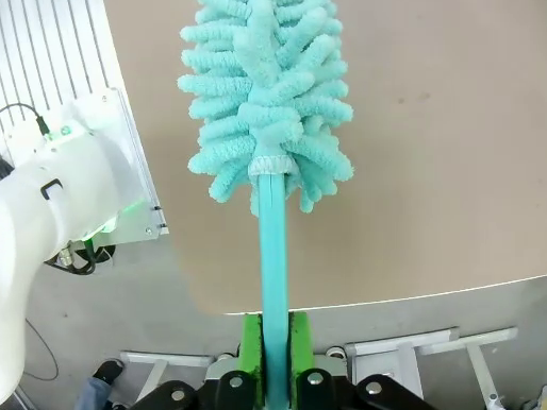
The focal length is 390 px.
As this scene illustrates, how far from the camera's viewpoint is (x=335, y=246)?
15.84 inches

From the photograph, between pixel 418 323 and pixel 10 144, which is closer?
pixel 10 144

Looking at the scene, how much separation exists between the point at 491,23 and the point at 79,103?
0.53 metres

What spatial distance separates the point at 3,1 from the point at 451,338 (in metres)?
1.79

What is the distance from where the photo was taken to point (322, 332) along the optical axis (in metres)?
1.51

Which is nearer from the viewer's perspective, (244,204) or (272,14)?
(272,14)

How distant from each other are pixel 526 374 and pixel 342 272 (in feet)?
5.97

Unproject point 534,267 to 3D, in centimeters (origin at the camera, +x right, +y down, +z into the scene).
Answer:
(31.4, 7.0, 38.1)

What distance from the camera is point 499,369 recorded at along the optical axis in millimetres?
1513

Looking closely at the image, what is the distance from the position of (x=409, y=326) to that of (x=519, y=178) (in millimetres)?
1265

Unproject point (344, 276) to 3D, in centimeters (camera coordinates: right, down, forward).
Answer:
(7.9, 7.9, 41.5)

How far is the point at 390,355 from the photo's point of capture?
4.730ft

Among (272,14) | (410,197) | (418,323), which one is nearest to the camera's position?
(272,14)

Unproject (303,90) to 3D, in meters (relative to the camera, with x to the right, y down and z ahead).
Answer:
(0.011, -0.039, 0.127)

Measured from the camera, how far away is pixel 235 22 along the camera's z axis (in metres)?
0.13

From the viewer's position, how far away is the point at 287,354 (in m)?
0.13

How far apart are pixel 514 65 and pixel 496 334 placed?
1506 mm

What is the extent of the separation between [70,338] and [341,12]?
2.16 meters

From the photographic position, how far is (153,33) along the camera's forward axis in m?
0.34

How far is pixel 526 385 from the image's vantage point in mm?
1547

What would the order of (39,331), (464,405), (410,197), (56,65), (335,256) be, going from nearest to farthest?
(410,197) < (335,256) < (56,65) < (464,405) < (39,331)

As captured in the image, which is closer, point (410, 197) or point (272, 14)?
point (272, 14)

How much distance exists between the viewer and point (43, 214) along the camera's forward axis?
364 mm
